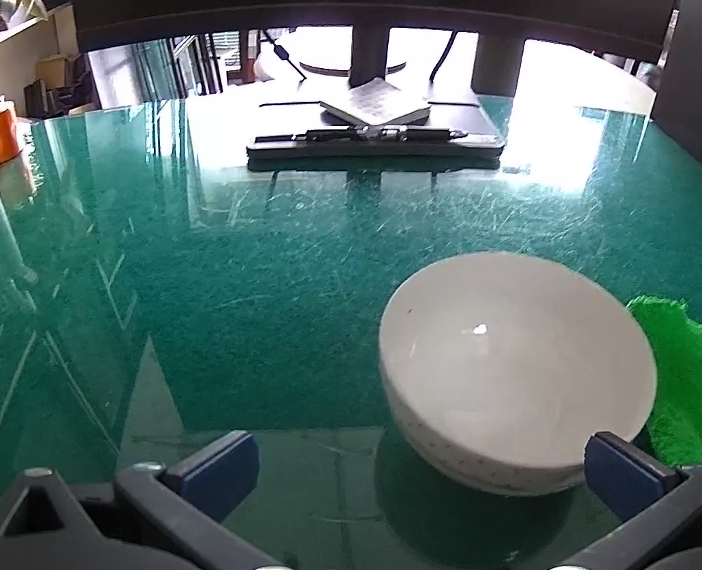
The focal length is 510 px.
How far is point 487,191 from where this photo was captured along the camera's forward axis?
0.379 metres

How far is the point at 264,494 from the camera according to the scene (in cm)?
19.5

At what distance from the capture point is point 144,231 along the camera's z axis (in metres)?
0.339

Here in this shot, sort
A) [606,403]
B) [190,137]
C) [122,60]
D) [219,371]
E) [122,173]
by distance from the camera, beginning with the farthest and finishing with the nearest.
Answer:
[122,60] → [190,137] → [122,173] → [219,371] → [606,403]

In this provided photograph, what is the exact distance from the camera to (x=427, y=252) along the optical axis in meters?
0.317

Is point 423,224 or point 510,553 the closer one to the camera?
point 510,553

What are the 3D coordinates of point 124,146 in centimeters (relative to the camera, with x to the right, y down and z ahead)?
(-22.5, -13.6, 45.0)

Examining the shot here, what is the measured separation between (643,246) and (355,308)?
0.732 feet

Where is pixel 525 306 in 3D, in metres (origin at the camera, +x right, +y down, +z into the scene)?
(0.076, 0.009, 0.213)

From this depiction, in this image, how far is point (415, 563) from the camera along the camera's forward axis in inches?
6.71

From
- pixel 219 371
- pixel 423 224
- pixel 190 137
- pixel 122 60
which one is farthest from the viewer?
pixel 122 60

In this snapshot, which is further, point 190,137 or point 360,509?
point 190,137

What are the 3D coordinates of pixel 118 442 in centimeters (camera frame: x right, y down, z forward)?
(-11.1, 7.1, 21.1)

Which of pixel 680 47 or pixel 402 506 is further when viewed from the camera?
pixel 680 47

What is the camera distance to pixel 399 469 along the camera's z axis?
0.667 ft

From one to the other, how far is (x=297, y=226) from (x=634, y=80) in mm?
879

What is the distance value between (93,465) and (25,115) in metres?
1.861

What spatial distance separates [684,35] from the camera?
1.499 feet

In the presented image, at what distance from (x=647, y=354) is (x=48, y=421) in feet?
0.918

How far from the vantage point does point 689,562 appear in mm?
50

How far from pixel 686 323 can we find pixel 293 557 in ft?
0.753

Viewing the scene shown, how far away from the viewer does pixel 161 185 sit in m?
0.386

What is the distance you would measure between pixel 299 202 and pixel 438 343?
19.5 cm
